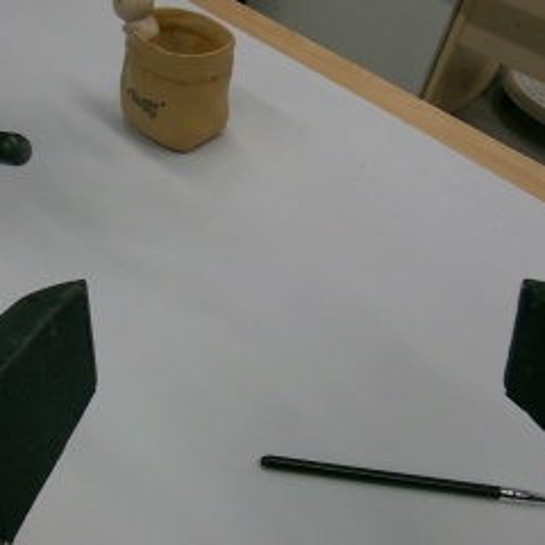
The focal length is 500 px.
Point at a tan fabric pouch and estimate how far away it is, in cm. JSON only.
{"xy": [178, 66], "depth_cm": 32.4}
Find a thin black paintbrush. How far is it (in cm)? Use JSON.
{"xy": [275, 462], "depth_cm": 22.6}
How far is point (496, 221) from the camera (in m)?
0.375
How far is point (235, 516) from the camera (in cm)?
21.0
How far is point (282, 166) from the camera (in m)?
0.382
